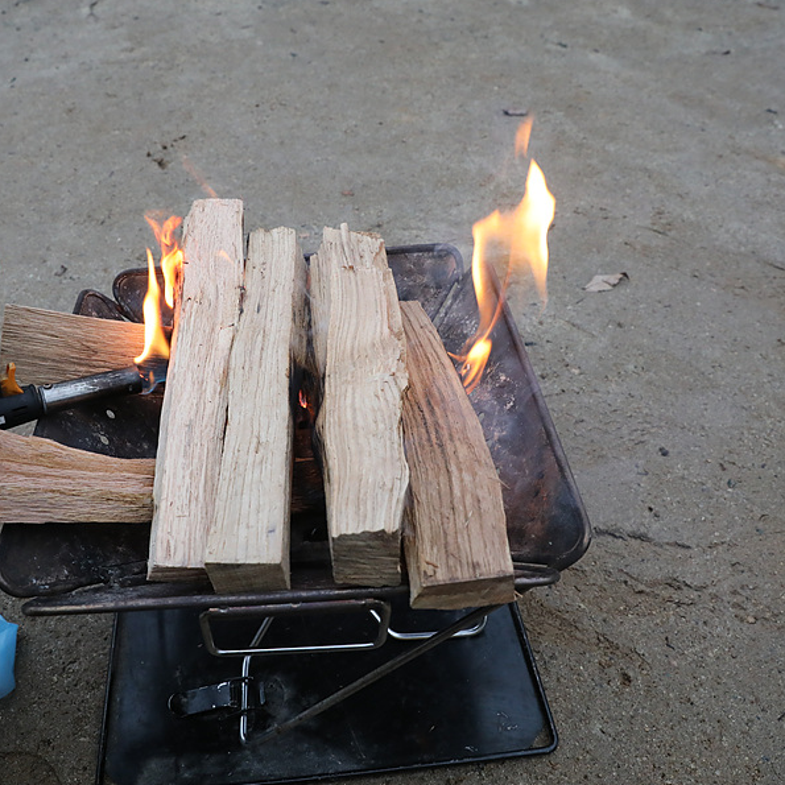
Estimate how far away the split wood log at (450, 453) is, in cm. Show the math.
Endpoints: (417, 302), (454, 609)
True size ≈ 20.1 cm
Apparent size = √((454 - 417)² + (609 - 302)²) = 309 px
Focal length ≈ 900 px
Depth = focal length · true size / apparent size = 900 · 20.1 / 309 = 58.5 cm
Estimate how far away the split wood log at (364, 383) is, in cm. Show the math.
Endpoints: (353, 230), (371, 587)
True size ≈ 24.0 cm
Apparent size = √((371 - 353)² + (587 - 230)²) = 357 px
Depth = focal length · true size / apparent size = 900 · 24.0 / 357 = 60.5 cm
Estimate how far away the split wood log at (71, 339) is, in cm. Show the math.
Endpoints: (1, 333), (141, 352)
True size ≈ 11.0 cm
Apparent size = √((141 - 1)² + (352 - 333)²) = 141 px
Depth = focal length · true size / apparent size = 900 · 11.0 / 141 = 70.2 cm
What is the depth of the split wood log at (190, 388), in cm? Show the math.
Endpoints: (221, 198), (173, 579)
True size ≈ 27.3 cm
Apparent size = √((221 - 173)² + (579 - 198)²) = 384 px
Depth = focal length · true size / apparent size = 900 · 27.3 / 384 = 64.0 cm
